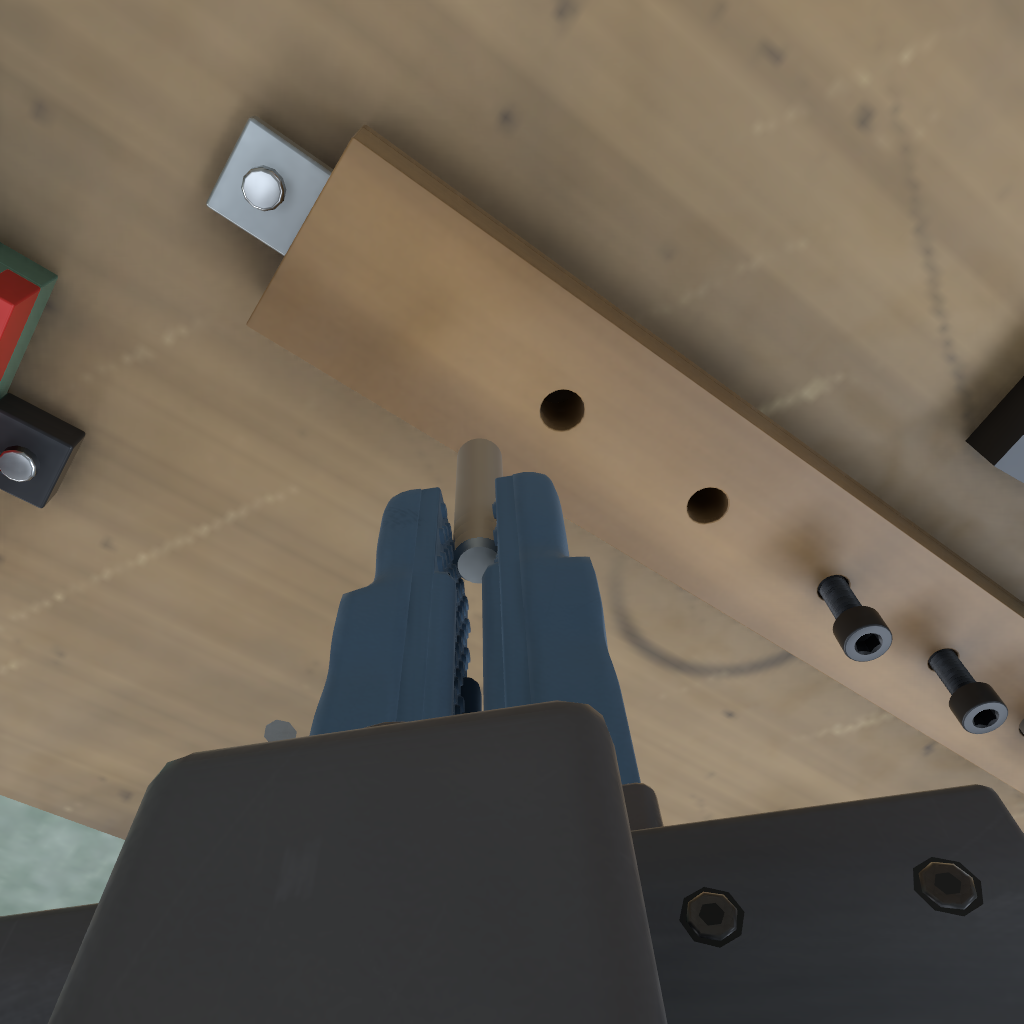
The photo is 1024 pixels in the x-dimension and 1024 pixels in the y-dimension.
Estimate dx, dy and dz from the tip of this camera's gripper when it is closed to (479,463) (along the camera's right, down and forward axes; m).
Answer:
(-0.001, -0.016, 0.015)

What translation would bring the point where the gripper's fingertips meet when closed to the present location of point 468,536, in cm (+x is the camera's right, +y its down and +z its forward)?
(-0.2, -0.2, -0.8)

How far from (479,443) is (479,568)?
4.0cm

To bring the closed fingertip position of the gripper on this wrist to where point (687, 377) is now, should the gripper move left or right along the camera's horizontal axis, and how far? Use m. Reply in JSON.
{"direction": "right", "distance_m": 0.050}

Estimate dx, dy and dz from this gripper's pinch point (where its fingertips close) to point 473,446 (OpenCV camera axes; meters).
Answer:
(-0.002, -0.020, 0.023)

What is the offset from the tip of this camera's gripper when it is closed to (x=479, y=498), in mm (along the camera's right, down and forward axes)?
(0, -9, 3)

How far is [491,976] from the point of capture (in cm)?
4.0

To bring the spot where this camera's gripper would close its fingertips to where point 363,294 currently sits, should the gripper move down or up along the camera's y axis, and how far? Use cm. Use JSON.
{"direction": "up", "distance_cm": 5.6}

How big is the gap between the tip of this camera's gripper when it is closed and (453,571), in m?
0.014

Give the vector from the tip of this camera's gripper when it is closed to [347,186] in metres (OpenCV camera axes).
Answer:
(-0.030, -0.077, 0.023)

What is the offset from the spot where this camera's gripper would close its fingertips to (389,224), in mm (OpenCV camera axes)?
(-21, -70, 28)

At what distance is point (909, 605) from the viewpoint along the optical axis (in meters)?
0.248

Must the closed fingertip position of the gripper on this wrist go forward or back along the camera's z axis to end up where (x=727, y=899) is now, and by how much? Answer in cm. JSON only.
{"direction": "back", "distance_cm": 9.4}

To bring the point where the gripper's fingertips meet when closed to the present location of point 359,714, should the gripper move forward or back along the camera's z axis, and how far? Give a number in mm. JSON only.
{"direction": "back", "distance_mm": 56}

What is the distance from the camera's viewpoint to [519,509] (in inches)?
5.43

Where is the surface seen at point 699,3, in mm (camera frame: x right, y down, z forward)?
(42, -114, 187)

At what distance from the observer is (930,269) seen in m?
0.221

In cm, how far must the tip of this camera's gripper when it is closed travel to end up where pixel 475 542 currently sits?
1.0
